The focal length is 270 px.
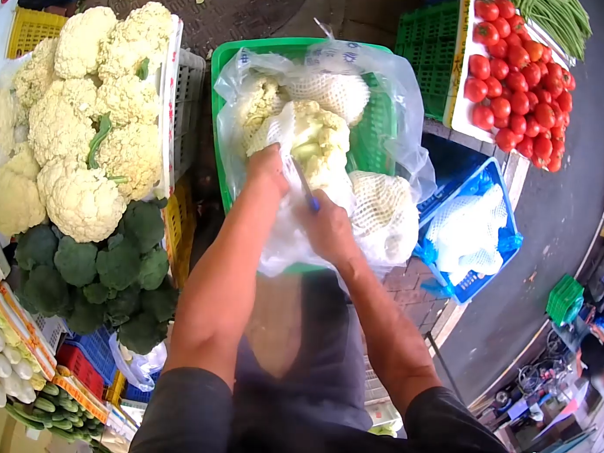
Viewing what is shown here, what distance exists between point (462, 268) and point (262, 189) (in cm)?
91.4

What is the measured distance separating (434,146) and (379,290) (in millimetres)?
813

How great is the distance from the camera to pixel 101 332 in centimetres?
103.5

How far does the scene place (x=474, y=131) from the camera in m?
0.587

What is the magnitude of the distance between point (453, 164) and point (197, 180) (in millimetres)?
911

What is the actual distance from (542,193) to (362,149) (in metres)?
1.731

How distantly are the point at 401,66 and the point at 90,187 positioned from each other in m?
0.630

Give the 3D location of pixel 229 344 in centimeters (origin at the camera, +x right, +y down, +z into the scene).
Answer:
(-8.9, 14.5, 29.7)

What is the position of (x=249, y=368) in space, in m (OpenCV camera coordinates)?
(-0.126, 0.339, 0.565)

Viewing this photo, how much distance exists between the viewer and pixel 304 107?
1.834 feet

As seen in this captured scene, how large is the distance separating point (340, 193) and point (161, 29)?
0.534 meters

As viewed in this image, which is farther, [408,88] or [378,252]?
[378,252]

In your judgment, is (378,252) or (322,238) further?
(378,252)

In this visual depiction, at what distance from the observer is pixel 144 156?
48.3cm

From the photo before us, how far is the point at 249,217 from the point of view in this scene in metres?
0.372

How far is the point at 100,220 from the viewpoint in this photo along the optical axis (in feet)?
1.277

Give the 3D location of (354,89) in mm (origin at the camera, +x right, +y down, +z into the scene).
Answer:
(119, -315, 545)

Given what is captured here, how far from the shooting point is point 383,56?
0.421 m

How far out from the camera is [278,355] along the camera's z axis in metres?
1.417

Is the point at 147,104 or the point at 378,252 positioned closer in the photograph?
the point at 147,104

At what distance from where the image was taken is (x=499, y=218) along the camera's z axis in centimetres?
82.9
